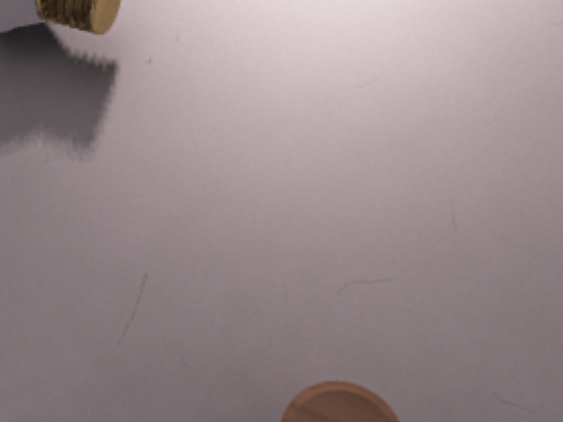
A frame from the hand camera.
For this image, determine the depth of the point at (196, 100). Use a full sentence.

Seen from the camera, the point at (196, 100) lies at a depth of 18.8 centimeters.

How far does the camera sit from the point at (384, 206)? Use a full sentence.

The distance between the lens and the point at (384, 206) is 18.0 centimeters.

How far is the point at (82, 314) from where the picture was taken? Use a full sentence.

The point at (82, 314) sits 17.2 centimeters from the camera.

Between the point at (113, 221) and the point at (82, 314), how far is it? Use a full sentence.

The distance of the point at (82, 314) from the point at (113, 221) is about 2.5 centimeters.

